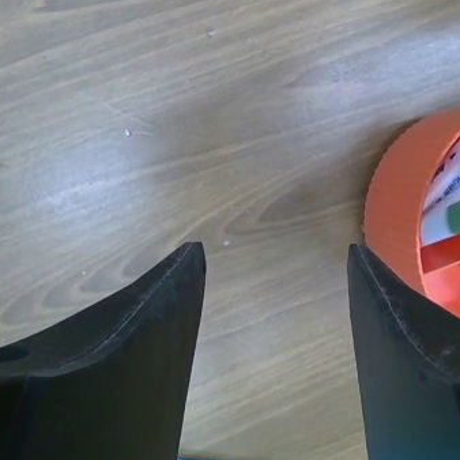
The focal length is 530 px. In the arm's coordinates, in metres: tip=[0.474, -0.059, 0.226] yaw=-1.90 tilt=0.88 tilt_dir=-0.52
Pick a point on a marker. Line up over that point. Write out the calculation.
Marker: at (444, 222)
Going straight down, the gripper lands at: (220, 211)
Gap right in the image: about 0.114 m
Gap up in the image: about -0.003 m
Image right, in the arm's axes = (cos(yaw), sin(yaw)) = (cos(-1.90), sin(-1.90)) = (-0.323, -0.946)
Image up, in the arm's axes = (-sin(yaw), cos(yaw)) = (0.946, -0.323)
Move = gap right * image right + gap up * image up = 0.114 * (-0.323, -0.946) + (-0.003) * (0.946, -0.323) = (-0.040, -0.107) m
Target = tip + move = (0.474, -0.059) + (-0.040, -0.107) = (0.434, -0.166) m
Distance to move = sqrt((-0.040)^2 + (-0.107)^2) = 0.114 m
Lined up already (within 0.02 m)? 0.114 >= 0.02, so no
